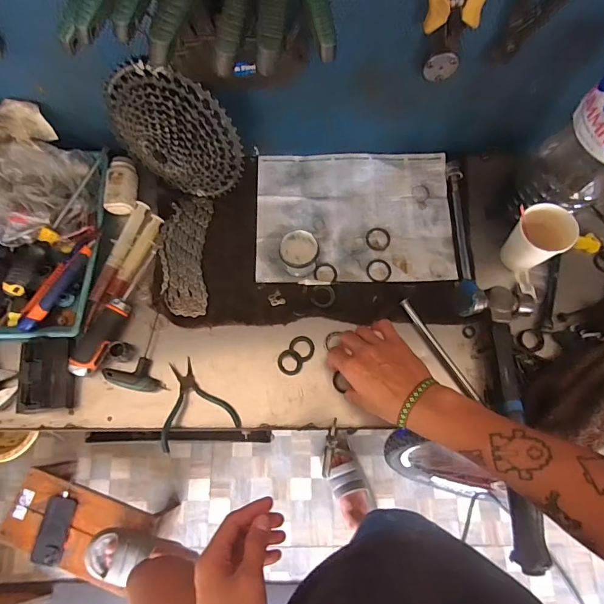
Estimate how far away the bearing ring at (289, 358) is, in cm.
56.0
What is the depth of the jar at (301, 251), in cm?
57.5
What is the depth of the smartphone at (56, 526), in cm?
109.6
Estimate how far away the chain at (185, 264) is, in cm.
60.6
